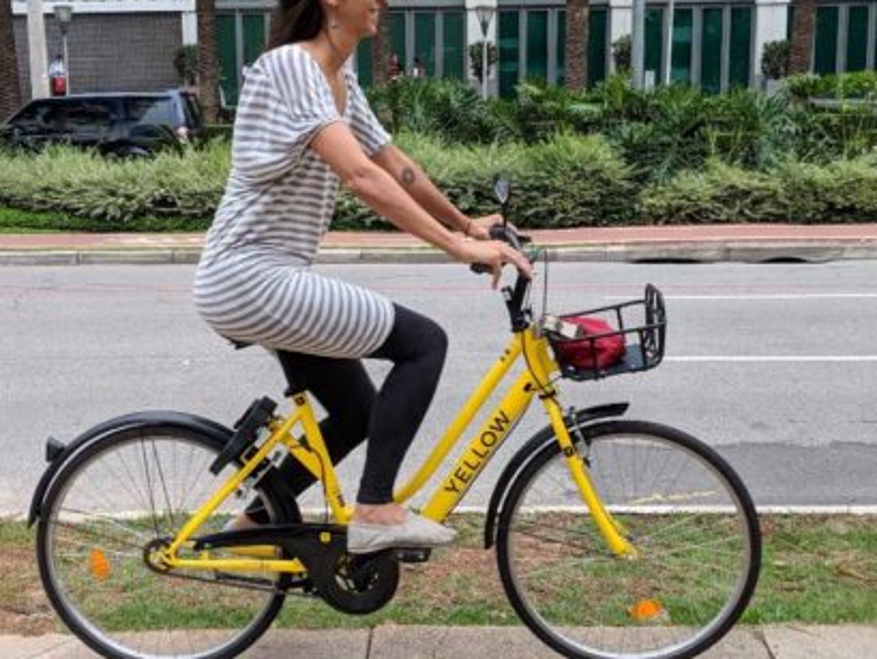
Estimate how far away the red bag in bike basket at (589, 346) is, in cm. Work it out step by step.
Edge pixels: (553, 344), (625, 344)
Physical size ≈ 19.4 cm
Apparent size = 625 − 553 = 72 px
Focal length ≈ 1320 px
Distance from the camera = focal length × physical size ÷ apparent size = 1320 × 19.4 ÷ 72 = 355.7 cm
